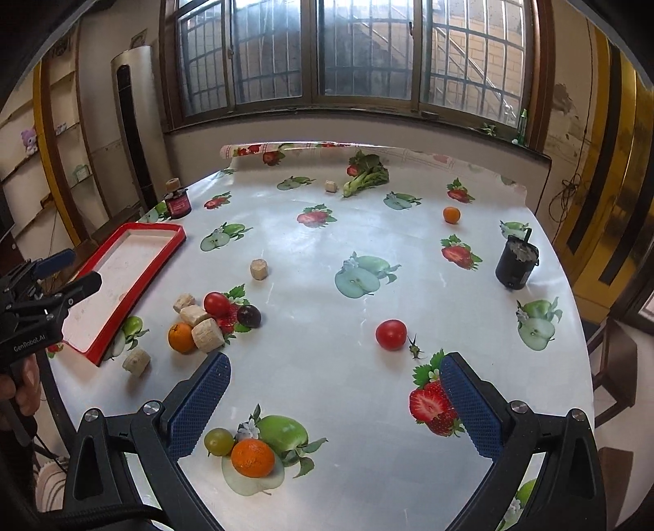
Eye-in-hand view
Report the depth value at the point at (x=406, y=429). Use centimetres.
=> 19.8
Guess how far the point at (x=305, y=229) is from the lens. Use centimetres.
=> 43.4
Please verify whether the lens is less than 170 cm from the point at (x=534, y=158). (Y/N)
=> Y.
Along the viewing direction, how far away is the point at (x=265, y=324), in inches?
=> 11.4
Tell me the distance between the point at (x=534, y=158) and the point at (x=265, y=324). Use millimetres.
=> 1429
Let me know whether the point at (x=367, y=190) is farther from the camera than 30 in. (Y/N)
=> N.
